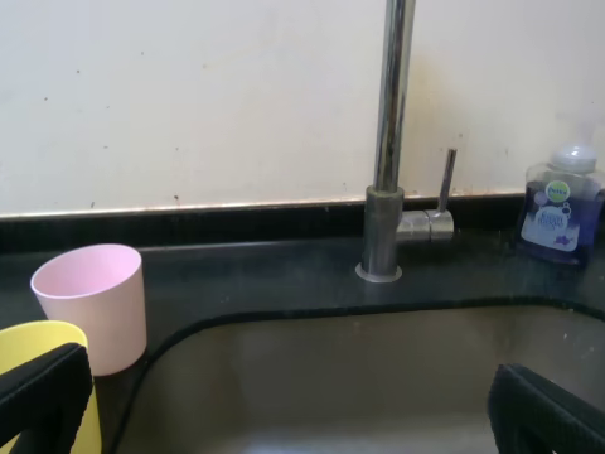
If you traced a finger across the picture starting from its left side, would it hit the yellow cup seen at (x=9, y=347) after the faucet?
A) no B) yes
A) no
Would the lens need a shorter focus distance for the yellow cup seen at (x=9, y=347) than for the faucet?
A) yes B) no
A) yes
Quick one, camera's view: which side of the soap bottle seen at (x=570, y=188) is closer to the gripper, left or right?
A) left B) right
A) left
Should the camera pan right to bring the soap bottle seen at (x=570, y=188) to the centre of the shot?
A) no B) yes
B) yes
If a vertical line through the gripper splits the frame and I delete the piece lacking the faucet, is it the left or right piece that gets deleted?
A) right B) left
B) left
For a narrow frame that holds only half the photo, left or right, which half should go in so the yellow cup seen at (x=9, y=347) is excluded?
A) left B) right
B) right
